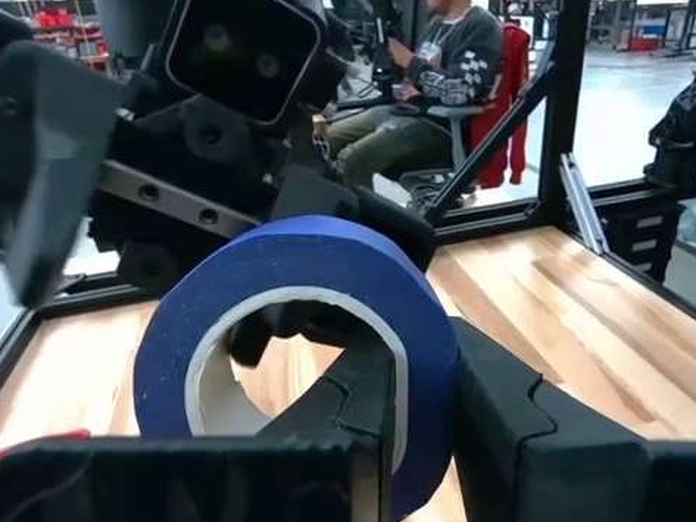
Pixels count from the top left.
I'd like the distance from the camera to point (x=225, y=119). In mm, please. 170 mm.
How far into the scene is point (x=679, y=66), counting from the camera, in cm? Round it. Its depth is about 439 cm.
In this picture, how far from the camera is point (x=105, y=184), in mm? It's roughly 155 mm from the lens.
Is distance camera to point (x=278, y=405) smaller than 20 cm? Nope.
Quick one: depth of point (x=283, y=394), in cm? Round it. 46 cm or so.
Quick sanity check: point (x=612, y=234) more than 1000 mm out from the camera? Nope.
